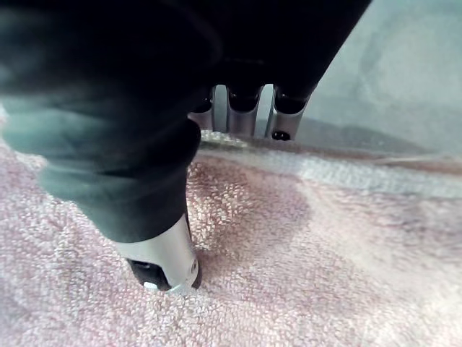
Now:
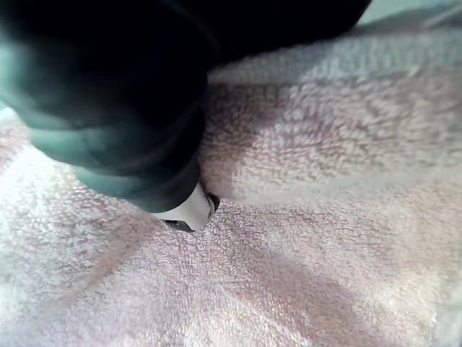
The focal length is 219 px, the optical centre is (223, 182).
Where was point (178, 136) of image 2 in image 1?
moved
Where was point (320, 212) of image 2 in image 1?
out of view
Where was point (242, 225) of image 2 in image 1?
out of view
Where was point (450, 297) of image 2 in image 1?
out of view
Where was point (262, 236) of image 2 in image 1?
out of view
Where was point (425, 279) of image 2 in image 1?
out of view
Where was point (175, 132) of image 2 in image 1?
moved
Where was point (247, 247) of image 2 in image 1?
out of view
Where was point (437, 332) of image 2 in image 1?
out of view
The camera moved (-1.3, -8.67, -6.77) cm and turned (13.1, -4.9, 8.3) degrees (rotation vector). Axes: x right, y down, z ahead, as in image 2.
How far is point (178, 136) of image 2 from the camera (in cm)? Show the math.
Match in image 1: it moved, so can't triangulate
Estimated depth ≈ 7.7 cm
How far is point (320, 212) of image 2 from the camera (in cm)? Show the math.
Match in image 1: out of view, so can't triangulate
Estimated depth ≈ 12.5 cm
